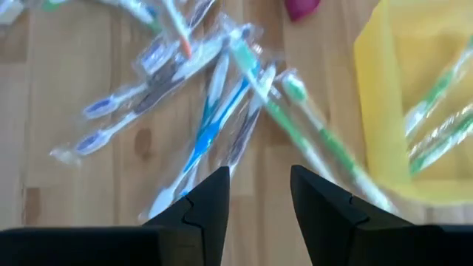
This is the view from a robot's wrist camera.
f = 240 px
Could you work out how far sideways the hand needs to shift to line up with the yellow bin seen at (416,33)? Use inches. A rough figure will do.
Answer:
7 inches right
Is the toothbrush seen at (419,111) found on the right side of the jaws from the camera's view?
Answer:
yes
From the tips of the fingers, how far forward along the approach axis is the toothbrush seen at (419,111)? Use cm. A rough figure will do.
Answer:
15 centimeters
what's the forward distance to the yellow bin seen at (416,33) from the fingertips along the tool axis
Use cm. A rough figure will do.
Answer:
19 centimeters
